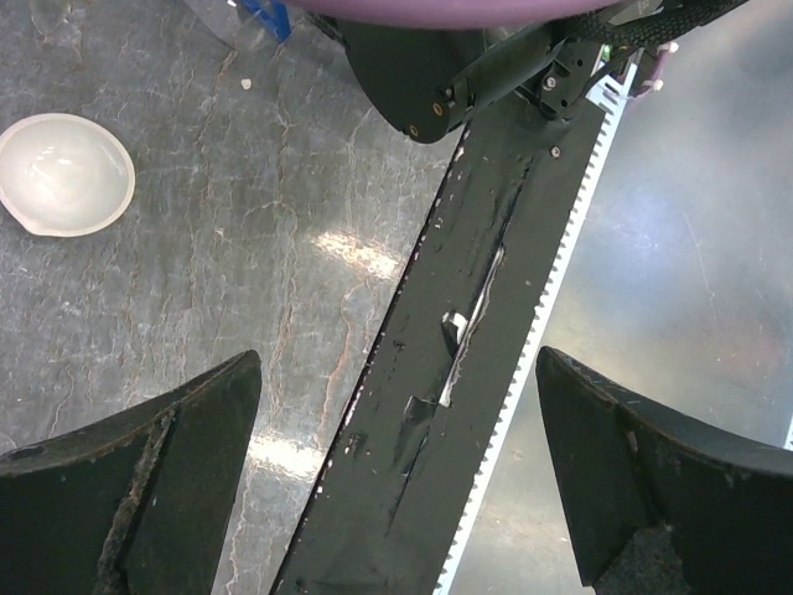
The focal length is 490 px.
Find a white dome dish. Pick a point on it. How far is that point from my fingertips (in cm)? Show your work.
Where the fingertips would meet: at (397, 360), depth ≈ 14.9 cm
White dome dish: at (67, 172), depth ≈ 26.4 cm
Ahead = object depth - fingertip depth = 26.4 - 14.9 = 11.5 cm
Right of the fingertips ≈ -18.3 cm
Down from the fingertips ≈ -8.8 cm
Total distance = √(ahead² + right² + down²) = √(11.5² + (-18.3)² + (-8.8)²) = 23.3 cm
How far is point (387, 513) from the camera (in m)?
0.346
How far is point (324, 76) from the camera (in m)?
0.332
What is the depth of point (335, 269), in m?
0.335
